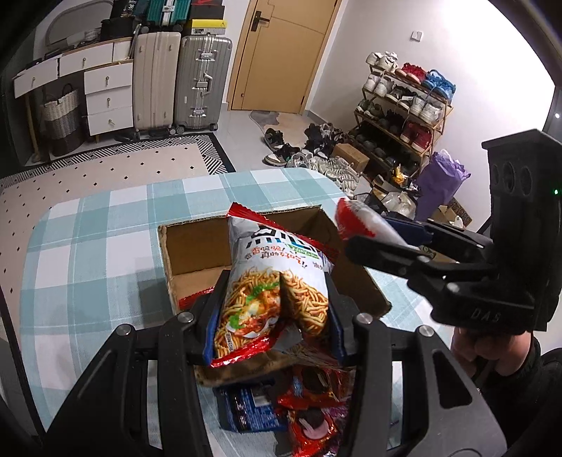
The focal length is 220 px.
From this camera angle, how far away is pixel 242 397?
161mm

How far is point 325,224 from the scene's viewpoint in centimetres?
27.1

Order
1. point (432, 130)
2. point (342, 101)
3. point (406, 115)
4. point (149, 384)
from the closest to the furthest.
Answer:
point (149, 384)
point (432, 130)
point (406, 115)
point (342, 101)

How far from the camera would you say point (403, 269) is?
0.10m

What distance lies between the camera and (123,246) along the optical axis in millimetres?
267

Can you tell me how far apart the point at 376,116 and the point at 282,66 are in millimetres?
1122

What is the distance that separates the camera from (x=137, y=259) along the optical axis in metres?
0.26

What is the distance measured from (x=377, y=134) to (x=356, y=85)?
25.40 inches

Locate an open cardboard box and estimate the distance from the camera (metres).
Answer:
(197, 246), 0.231 metres

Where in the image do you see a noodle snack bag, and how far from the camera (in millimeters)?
(270,281), 88 millimeters

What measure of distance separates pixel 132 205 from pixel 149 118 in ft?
4.10

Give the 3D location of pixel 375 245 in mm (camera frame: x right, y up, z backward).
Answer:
(59, -15, -118)

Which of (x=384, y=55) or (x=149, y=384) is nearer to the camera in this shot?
(x=149, y=384)

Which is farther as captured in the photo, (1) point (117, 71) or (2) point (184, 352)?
(1) point (117, 71)

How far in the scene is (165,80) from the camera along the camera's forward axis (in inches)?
41.13

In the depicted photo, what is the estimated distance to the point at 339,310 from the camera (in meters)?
0.08

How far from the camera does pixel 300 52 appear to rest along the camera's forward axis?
173.5 cm

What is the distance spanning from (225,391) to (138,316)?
0.14 meters

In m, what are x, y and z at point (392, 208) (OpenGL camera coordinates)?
(0.573, 0.058, -0.956)

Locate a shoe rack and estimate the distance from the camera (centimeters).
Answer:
[404, 105], 110.1 centimeters
